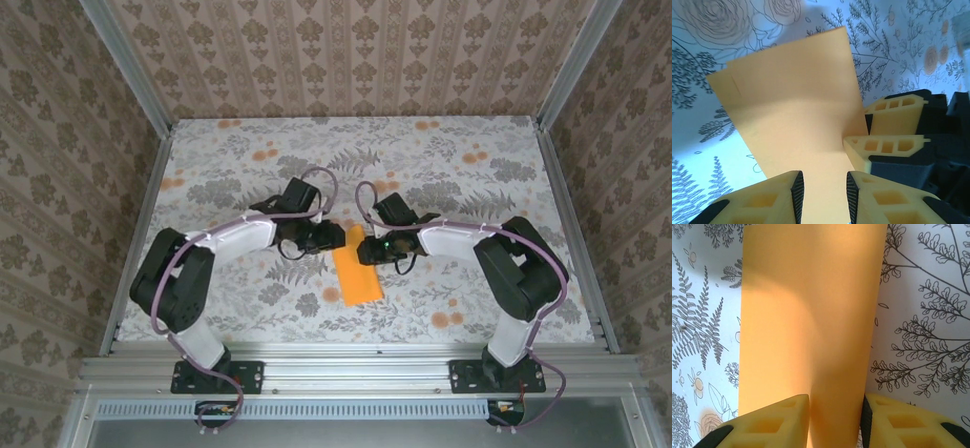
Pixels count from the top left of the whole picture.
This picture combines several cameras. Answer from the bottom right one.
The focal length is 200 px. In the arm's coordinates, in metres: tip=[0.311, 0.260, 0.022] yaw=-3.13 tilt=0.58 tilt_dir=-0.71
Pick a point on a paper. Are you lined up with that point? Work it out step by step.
Paper: at (802, 308)
Spot straight below the gripper: (835, 402)
Offset right in the picture ~ -0.019 m
Offset up in the picture ~ 0.045 m
Picture right, in the arm's axes = (cos(yaw), sin(yaw)) = (cos(-3.13), sin(-3.13)) = (-1.000, -0.012)
Picture up, in the arm's axes = (-sin(yaw), cos(yaw)) = (0.012, -1.000)
Move = offset right * picture right + offset up * picture up = -0.019 * (-1.000, -0.012) + 0.045 * (0.012, -1.000) = (0.020, -0.045) m
Goal = tip + move = (0.311, 0.260) + (0.020, -0.045) = (0.331, 0.215) m
Length of the move = sqrt(0.020**2 + (-0.045)**2) = 0.049 m
Lined up (within 0.02 m)? 0.049 >= 0.02, so no
